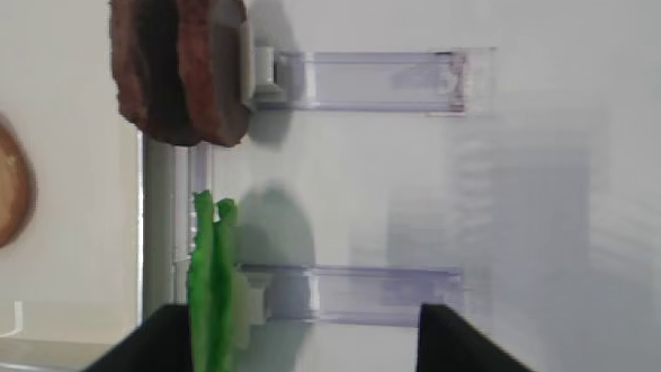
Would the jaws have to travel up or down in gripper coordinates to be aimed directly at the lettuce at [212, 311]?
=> Down
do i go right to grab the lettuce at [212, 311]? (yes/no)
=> No
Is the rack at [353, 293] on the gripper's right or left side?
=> Right
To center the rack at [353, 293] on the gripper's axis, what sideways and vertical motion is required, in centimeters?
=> Right: 3.0 cm, down: 9.0 cm
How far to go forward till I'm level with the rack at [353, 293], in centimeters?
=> 18.6 cm
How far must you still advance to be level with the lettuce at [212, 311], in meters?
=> 0.104 m
